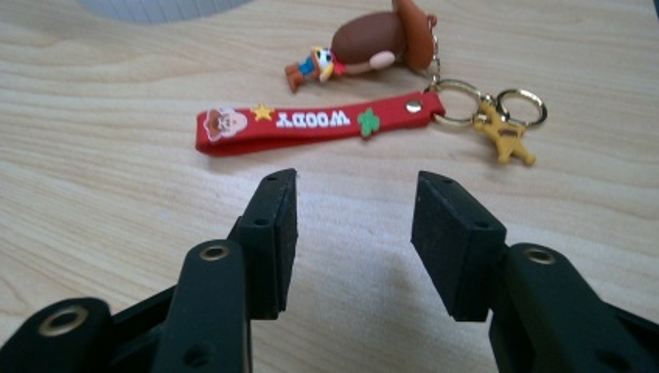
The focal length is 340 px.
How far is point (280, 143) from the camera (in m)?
0.151
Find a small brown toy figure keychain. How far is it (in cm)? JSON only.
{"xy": [386, 38], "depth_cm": 15.4}
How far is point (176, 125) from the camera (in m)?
0.161
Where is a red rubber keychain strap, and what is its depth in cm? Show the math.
Pixel: (237, 131)
Edges: (198, 134), (444, 111)
Size in pixels = √((444 − 198)² + (134 − 111)²) = 247 px
True size ≈ 10.8 cm
Distance = focal length × true size / size in pixels = 340 × 10.8 / 247 = 14.9 cm
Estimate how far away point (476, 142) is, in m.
0.150
